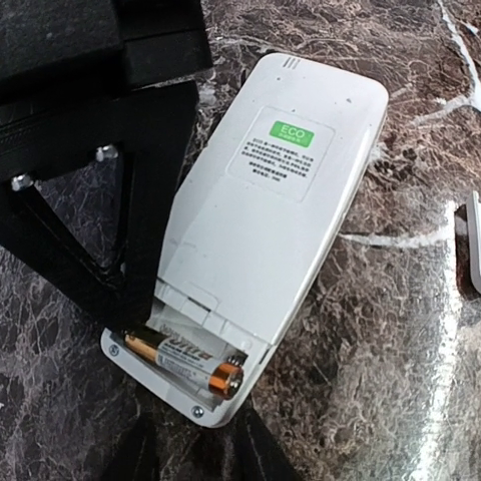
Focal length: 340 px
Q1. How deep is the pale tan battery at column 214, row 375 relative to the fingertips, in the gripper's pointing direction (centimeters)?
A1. Approx. 0.9 cm

